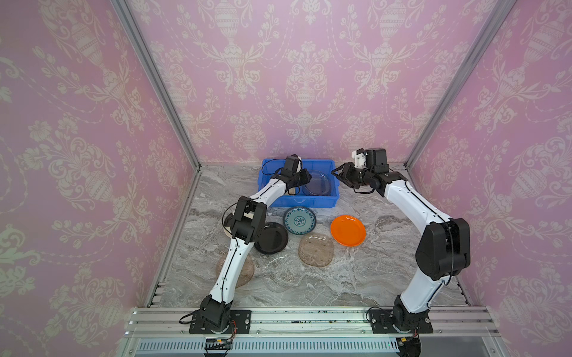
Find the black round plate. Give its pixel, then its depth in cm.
(267, 237), 93.7 cm
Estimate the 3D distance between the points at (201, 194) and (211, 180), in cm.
9.5
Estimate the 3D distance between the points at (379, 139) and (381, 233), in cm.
49.0
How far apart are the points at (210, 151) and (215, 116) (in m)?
0.235
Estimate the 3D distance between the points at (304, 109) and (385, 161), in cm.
47.1
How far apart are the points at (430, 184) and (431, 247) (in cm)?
73.8
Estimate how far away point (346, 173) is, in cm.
78.9
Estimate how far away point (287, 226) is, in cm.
98.1
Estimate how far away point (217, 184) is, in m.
1.155
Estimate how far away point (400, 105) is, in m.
0.996
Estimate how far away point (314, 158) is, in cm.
125.2
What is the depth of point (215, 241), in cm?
95.0
